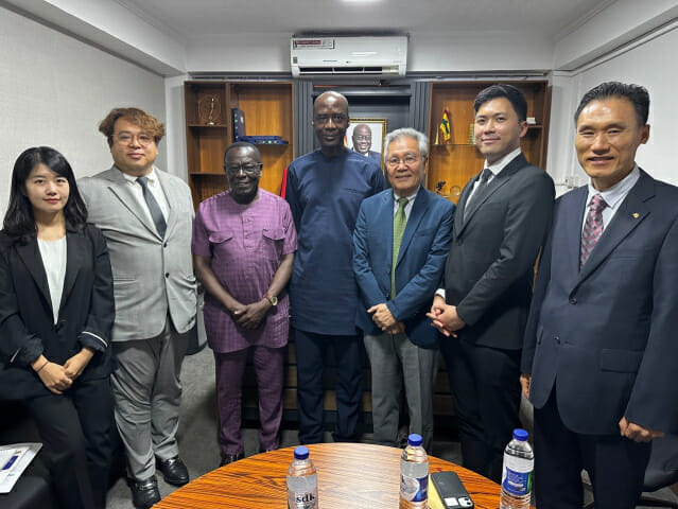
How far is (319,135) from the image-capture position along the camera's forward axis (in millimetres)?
2102

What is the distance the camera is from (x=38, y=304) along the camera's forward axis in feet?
5.18

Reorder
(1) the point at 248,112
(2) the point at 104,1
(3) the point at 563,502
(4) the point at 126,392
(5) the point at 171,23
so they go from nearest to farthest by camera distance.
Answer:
(3) the point at 563,502 < (4) the point at 126,392 < (2) the point at 104,1 < (5) the point at 171,23 < (1) the point at 248,112

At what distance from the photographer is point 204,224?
1.99 m

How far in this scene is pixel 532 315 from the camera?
4.94 feet

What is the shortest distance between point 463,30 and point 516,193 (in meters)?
3.32

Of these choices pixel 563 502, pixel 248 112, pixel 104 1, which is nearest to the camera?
pixel 563 502

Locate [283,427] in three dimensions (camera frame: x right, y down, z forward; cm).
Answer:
(-32, 101, 247)

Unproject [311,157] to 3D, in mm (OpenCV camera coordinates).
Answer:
(-142, -499, 2182)

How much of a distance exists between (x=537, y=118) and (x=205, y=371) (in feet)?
13.2

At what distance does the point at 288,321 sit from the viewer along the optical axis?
2107 millimetres

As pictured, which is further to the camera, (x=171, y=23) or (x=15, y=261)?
(x=171, y=23)

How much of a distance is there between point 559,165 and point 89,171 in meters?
4.47

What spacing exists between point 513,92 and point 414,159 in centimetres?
46

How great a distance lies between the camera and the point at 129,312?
1.82m

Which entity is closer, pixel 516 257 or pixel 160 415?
pixel 516 257

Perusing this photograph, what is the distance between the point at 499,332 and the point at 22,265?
70.6 inches

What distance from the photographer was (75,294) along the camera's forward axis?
163cm

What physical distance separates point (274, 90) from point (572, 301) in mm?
4125

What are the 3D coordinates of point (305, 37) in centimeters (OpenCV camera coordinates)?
(-34, -216, 422)

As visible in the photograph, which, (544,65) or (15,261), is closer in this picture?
(15,261)

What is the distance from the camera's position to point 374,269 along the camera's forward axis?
1.99 meters

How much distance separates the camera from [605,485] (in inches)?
50.3
